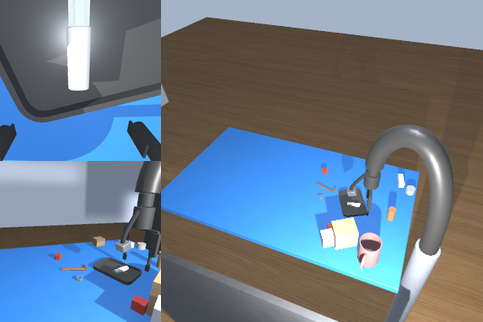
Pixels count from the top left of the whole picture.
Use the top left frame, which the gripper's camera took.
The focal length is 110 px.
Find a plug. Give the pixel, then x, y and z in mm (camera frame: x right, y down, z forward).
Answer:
(78, 44), at (-1, -20, 65)

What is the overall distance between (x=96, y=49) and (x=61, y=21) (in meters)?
0.03

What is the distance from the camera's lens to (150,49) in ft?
0.27

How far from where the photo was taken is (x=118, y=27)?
0.08m

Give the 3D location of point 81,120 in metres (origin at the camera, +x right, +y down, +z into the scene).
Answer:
(0.000, 0.037, 0.104)

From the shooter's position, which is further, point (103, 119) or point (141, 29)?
point (103, 119)

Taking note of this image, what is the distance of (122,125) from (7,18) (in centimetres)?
12.3

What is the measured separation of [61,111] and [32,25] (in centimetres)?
6.4

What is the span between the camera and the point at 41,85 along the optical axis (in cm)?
8.6

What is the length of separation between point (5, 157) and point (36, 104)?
0.254 ft

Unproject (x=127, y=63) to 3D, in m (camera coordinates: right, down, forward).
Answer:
(0.034, -0.012, 0.085)

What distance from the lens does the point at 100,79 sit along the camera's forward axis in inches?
3.46

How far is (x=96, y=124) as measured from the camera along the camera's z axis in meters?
0.11

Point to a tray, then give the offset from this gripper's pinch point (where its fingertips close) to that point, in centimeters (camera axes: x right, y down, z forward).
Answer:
[117, 52], offset (3.2, -5.4, -0.4)

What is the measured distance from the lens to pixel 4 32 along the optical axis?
7.0cm

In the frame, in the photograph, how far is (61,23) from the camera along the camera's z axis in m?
0.07

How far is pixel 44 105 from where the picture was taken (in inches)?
3.62
